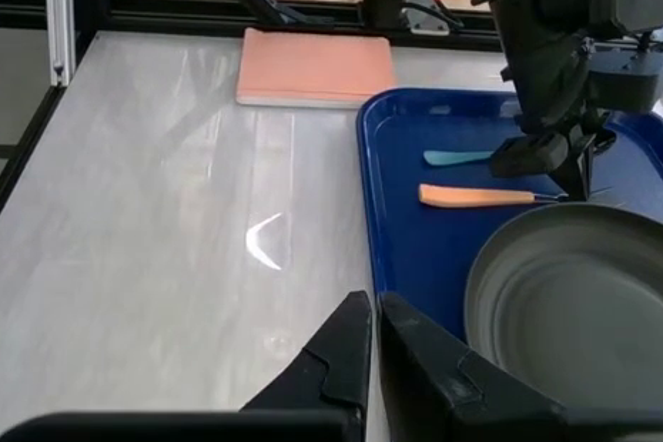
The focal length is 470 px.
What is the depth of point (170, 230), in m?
0.404
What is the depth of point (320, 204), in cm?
43.4
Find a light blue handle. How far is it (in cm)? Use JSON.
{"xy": [437, 157], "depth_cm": 47.9}
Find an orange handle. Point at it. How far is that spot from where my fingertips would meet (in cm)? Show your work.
Where the fingertips would meet: pixel (383, 319), depth ~ 10.9 cm
Orange handle: pixel (437, 196), depth ~ 43.1 cm
Ahead = object depth - fingertip depth = 43.1 - 10.9 = 32.2 cm
Right of the fingertips ~ 8.1 cm
Down from the fingertips ~ -6.0 cm
Distance = sqrt(ahead**2 + right**2 + down**2) = sqrt(32.2**2 + 8.1**2 + (-6.0)**2) = 33.7 cm
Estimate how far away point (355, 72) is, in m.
0.552
